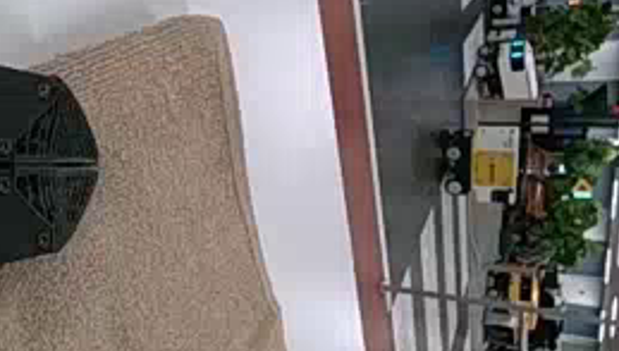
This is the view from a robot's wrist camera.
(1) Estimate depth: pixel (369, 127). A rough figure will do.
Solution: 3.4 m
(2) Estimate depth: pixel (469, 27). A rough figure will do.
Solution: 6.7 m
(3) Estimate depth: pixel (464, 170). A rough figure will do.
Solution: 5.5 m
